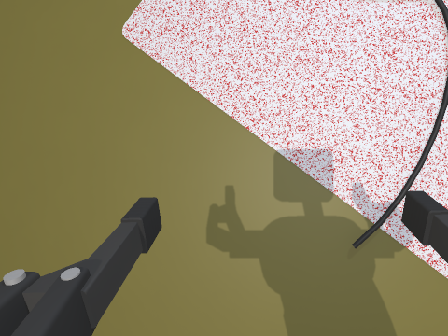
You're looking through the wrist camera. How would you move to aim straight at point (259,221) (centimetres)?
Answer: left: 1.0 cm, down: 9.9 cm
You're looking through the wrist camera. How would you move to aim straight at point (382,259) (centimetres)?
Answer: right: 11.5 cm, down: 12.6 cm
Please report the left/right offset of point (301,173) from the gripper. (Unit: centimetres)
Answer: right: 3.6 cm
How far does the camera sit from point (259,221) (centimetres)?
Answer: about 31.1 cm
